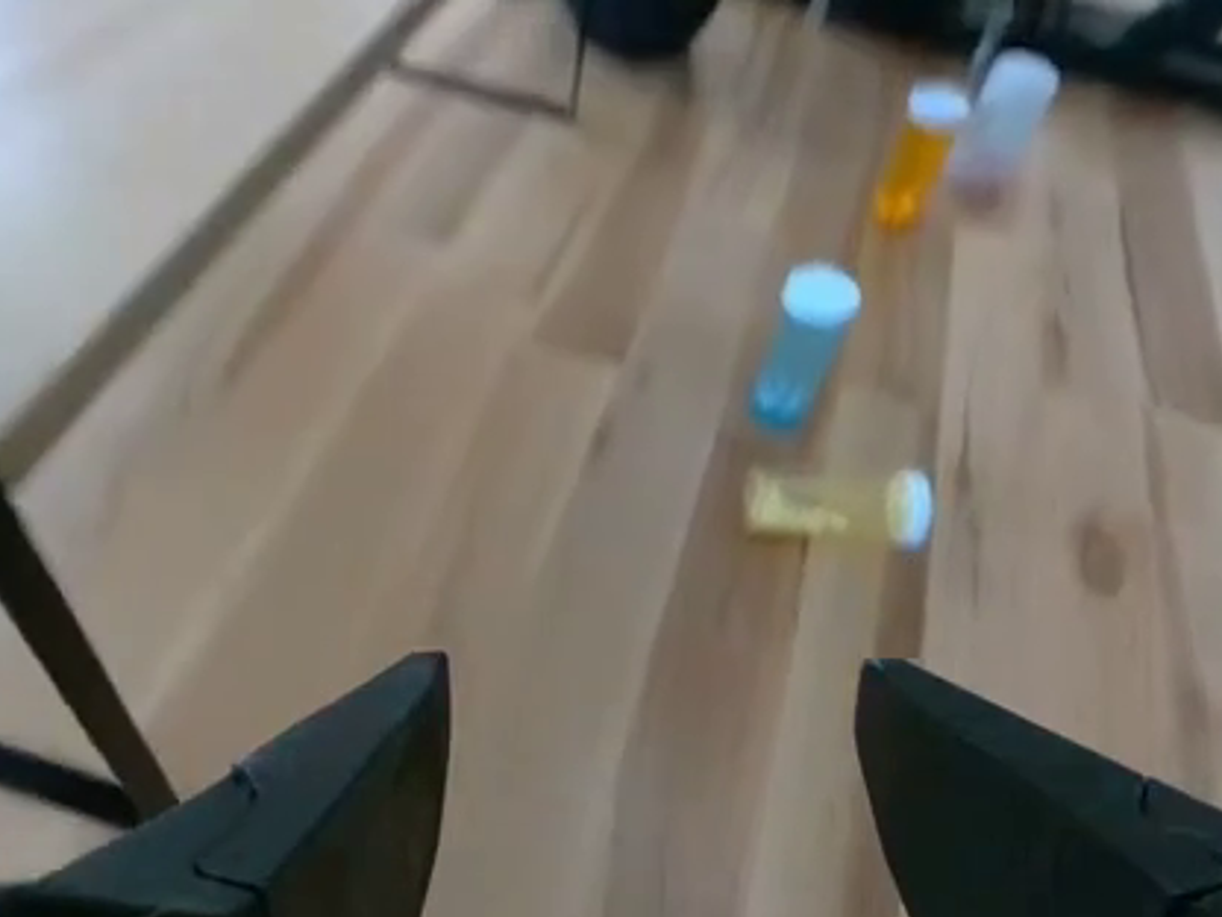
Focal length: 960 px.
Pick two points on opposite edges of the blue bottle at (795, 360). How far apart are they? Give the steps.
True span ≈ 6.7 cm
Edges: (769, 427), (833, 269)
Span in the image = √((833 - 769)² + (427 - 269)²) = 170 px
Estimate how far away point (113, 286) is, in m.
0.175
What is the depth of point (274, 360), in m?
0.374
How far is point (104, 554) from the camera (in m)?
0.313
